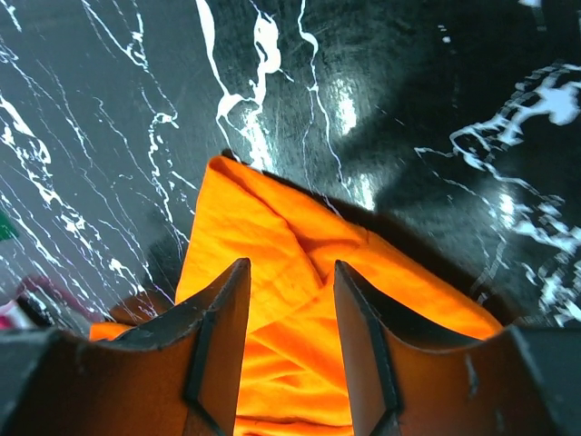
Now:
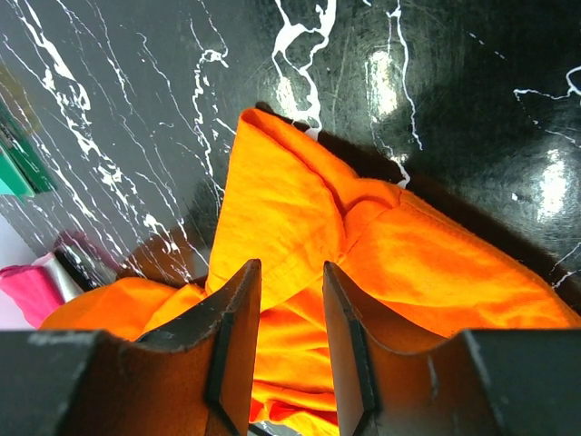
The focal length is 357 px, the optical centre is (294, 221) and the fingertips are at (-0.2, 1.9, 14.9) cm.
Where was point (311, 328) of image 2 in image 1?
[278, 358]
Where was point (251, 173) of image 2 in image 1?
[217, 215]
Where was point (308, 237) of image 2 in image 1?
[277, 275]
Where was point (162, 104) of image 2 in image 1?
[120, 159]
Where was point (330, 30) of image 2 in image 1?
[263, 99]
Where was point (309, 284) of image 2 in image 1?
[283, 316]
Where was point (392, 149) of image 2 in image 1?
[327, 197]
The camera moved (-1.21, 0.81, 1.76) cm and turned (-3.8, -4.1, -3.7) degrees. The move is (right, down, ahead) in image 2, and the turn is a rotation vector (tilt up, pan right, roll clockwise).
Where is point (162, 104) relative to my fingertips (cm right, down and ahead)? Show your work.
Match in image 1: (120, 159)
Lens distortion: small
Without the rotation = (120, 159) rotated by (3.8, 4.1, 3.7) degrees = (153, 126)
Shift in y = 126 - 104 = 22 px
Pixels from centre = 126 - 221 = -95 px
Depth = (focal length * move down - pixels from centre * move ahead) / shift = (357 * 0.81 - (-95) * 1.76) / 22 = (289.17 - (-167.2)) / 22 = 456.37 / 22 = 20.7 cm
Right of the camera = (x - centre x) * depth / focal length = (162 - 294) * 20.7 / 357 = -7.7 cm
Down from the camera = (y - centre y) * depth / focal length = (104 - 221) * 20.7 / 357 = -6.8 cm
Offset = (right, down, depth) - fingertips = (-7.7, -6.8, 20.7) - (-0.2, 1.9, 14.9) = (-7.5, -8.7, 5.8) cm
Would the fingertips close on that exact spot? no
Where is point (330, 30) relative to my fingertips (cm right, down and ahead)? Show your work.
Match in image 1: (263, 99)
Lens distortion: small
Without the rotation = (263, 99) rotated by (3.8, 4.1, 3.7) degrees = (297, 71)
Shift in y = 71 - 30 = 41 px
Pixels from centre = 71 - 221 = -150 px
Depth = (focal length * move down - pixels from centre * move ahead) / shift = (357 * 0.81 - (-150) * 1.76) / 41 = (289.17 - (-264)) / 41 = 553.17 / 41 = 13.5 cm
Right of the camera = (x - centre x) * depth / focal length = (330 - 294) * 13.5 / 357 = 1.4 cm
Down from the camera = (y - centre y) * depth / focal length = (30 - 221) * 13.5 / 357 = -7.2 cm
Offset = (right, down, depth) - fingertips = (1.4, -7.2, 13.5) - (-0.2, 1.9, 14.9) = (1.6, -9.1, -1.4) cm
Would the fingertips close on that exact spot? no
